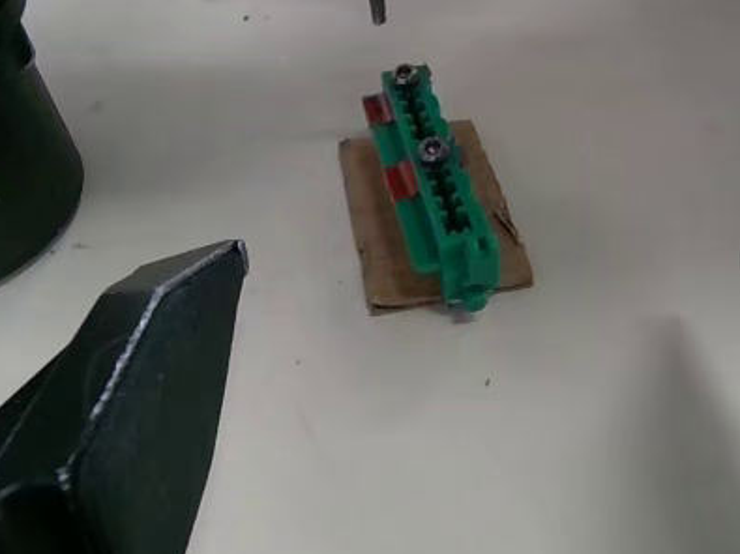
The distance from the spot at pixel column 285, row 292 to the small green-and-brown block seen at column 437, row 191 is 3 centimeters.
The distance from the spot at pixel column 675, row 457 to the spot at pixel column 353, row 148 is 8 centimeters.
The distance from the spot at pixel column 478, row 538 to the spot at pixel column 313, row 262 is 6 centimeters.
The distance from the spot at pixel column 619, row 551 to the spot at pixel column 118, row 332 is 7 centimeters.
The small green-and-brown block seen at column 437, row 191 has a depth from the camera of 12 centimeters.
